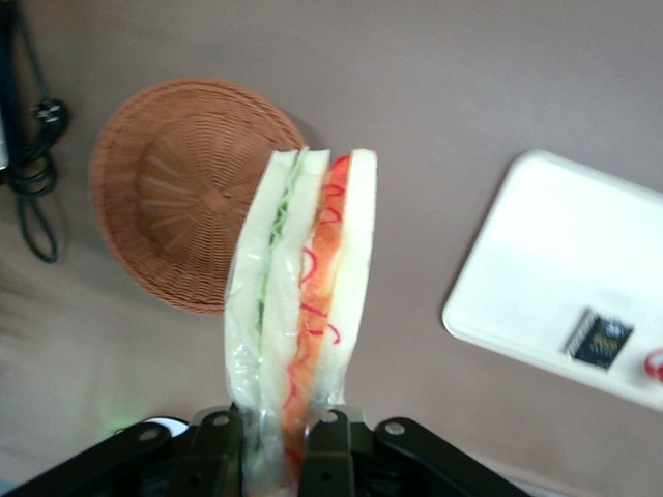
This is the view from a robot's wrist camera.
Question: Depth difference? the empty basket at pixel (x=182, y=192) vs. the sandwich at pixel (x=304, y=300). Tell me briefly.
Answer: Something like 0.393 m.

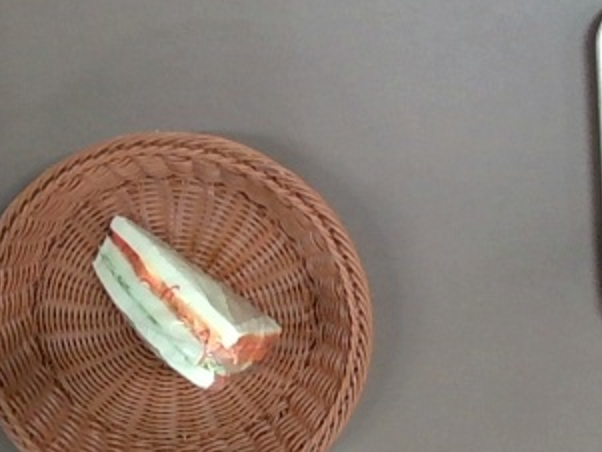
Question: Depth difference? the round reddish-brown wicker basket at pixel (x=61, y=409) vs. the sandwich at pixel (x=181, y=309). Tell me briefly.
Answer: Something like 0.091 m.

